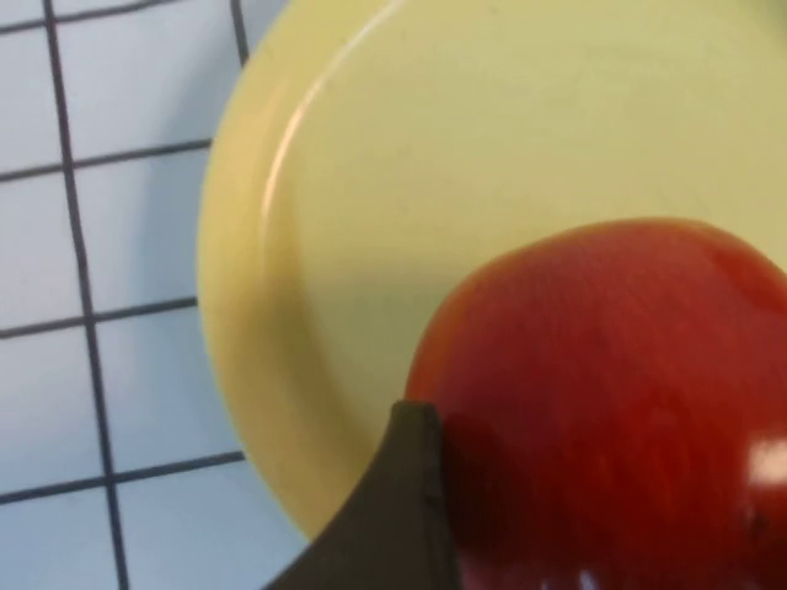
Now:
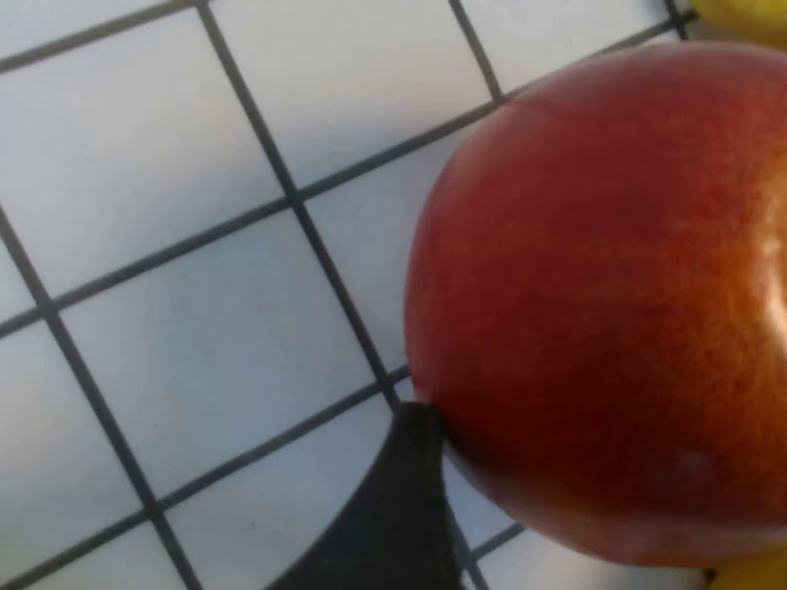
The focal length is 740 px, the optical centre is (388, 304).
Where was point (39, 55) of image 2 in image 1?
out of view
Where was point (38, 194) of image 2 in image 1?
out of view
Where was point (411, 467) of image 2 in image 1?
on the gripper
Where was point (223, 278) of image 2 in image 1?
out of view
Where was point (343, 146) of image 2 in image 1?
out of view
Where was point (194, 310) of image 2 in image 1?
out of view
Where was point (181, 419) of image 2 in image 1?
out of view
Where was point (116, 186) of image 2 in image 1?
out of view
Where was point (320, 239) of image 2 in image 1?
out of view
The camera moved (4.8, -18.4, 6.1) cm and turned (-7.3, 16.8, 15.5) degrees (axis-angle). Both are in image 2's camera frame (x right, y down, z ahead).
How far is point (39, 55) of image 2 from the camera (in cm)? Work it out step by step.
Same point in image 1: out of view, so can't triangulate
Estimated depth ≈ 13.7 cm
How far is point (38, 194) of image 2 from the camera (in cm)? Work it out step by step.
Same point in image 1: out of view, so can't triangulate
Estimated depth ≈ 13.6 cm
